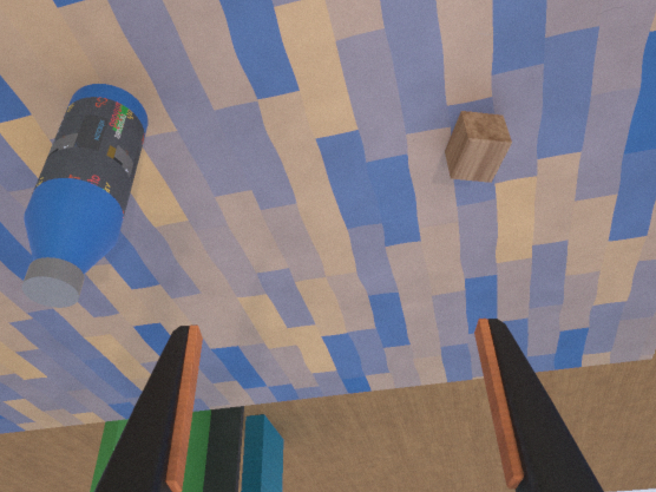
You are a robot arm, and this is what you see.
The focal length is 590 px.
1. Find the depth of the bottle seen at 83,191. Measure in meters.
0.337
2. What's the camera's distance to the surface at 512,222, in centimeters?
52.0
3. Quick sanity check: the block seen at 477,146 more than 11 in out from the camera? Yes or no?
Yes
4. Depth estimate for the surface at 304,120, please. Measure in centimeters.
42.8
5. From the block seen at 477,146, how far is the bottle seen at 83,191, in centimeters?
25.7
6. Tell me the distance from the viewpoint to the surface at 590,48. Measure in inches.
15.4
